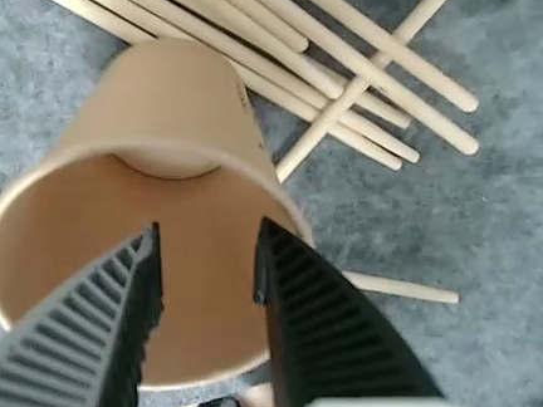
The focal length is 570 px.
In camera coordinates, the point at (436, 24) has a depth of 18.9 centimeters.
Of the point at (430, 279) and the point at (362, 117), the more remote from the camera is the point at (430, 279).
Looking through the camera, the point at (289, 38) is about 18.6 centimeters away.
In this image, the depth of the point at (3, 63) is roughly 18.3 centimeters.
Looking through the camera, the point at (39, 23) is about 17.9 centimeters away.
